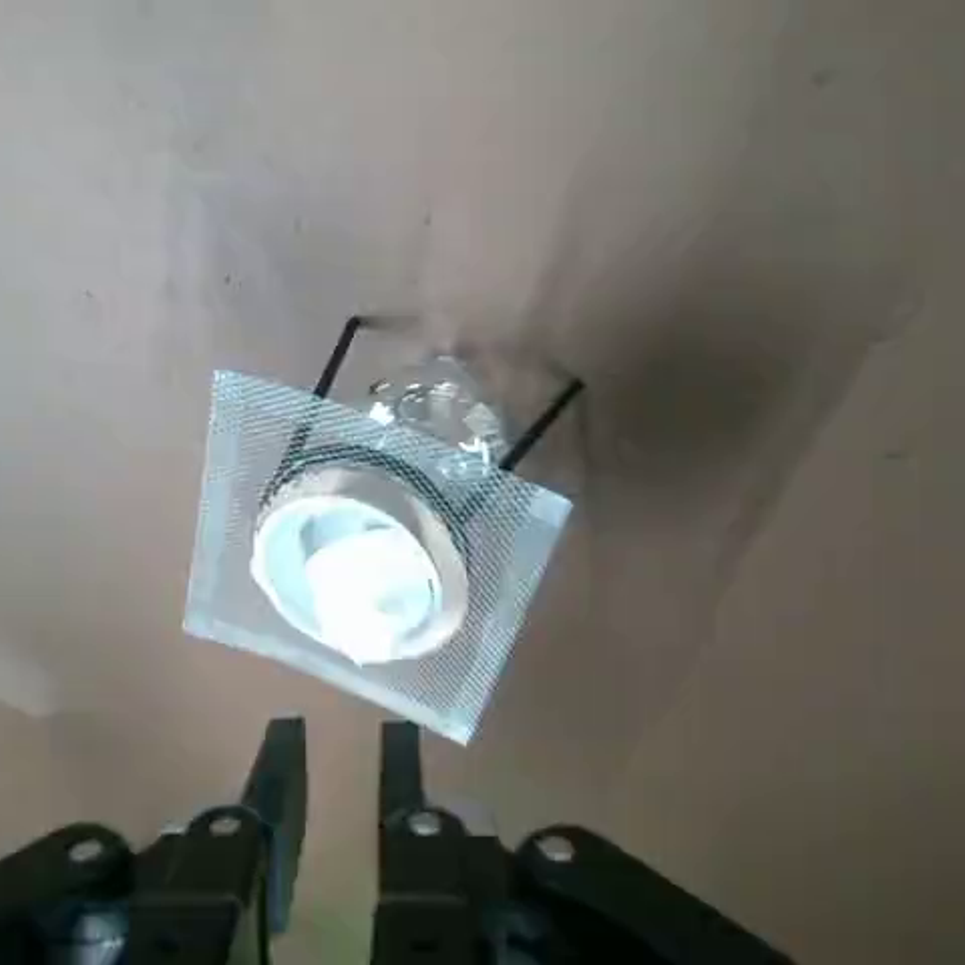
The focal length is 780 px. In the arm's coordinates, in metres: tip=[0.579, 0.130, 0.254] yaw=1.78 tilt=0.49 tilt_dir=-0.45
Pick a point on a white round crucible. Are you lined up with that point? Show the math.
White round crucible: pixel (358, 567)
Going straight down, the gripper lands at: (477, 482)
Offset right in the picture ≈ -0.041 m
Offset up in the picture ≈ -0.038 m
Picture right, in the arm's axes = (cos(yaw), sin(yaw)) = (cos(1.78), sin(1.78)) = (-0.208, 0.978)
Picture up, in the arm's axes = (-sin(yaw), cos(yaw)) = (-0.978, -0.208)
Move = offset right × picture right + offset up × picture up = -0.041 × (-0.208, 0.978) + (-0.038) × (-0.978, -0.208) = (0.046, -0.032) m
Target = tip + move = (0.579, 0.130) + (0.046, -0.032) = (0.625, 0.098) m
Length of the move = √(0.046² + (-0.032)²) = 0.056 m
Lined up (within 0.02 m)? 0.056 ≥ 0.02, so no
